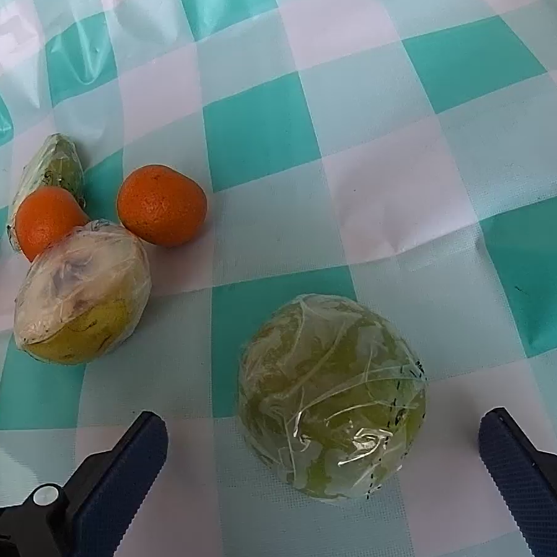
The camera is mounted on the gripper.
What's the actual width across the plastic-wrapped green fruit at (333, 388)? Measure in millimeters. No need to be exact.
=> 54
The plastic-wrapped green fruit at (333, 388) — depth? Measure in millimeters. No need to be exact.
=> 92
distance the plastic-wrapped green fruit at (333, 388) and the orange at (160, 204)
Measure in millimeters. No need to be exact.
=> 102
Depth to the orange at (160, 204), please. Measure in millimeters. No need to be exact.
=> 138
